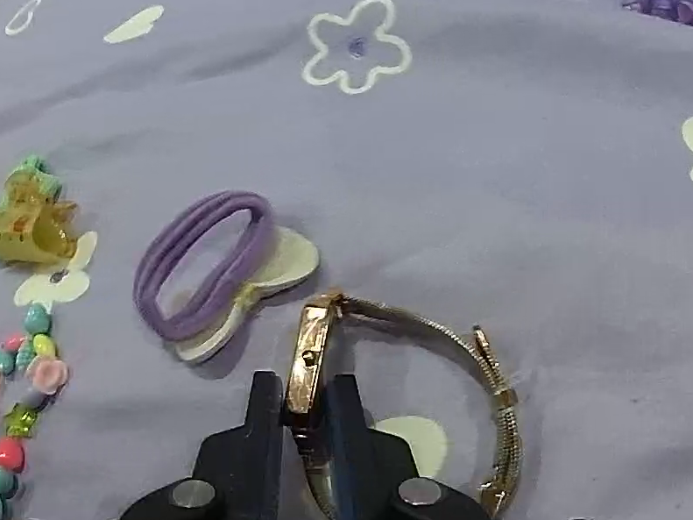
- the purple scrunchie seen at (177, 238) width across: 2.7 centimeters
- the purple scrunchie seen at (177, 238) major axis length: 4.9 centimeters
